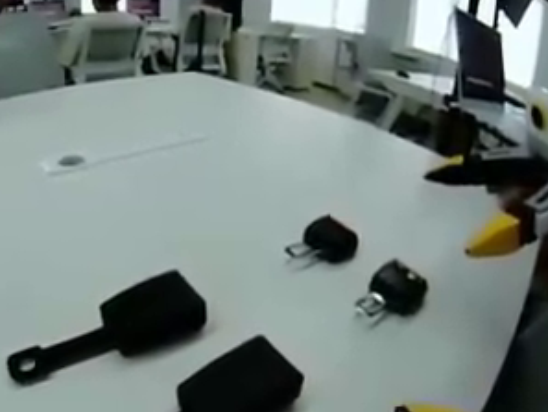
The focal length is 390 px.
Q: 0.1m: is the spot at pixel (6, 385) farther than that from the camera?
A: Yes
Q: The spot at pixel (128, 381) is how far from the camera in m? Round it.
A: 0.24m
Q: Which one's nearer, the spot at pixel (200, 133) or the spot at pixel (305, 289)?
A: The spot at pixel (305, 289)
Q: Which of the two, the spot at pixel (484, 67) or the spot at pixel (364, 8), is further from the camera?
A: The spot at pixel (364, 8)
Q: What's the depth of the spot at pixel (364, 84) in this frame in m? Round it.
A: 2.47m
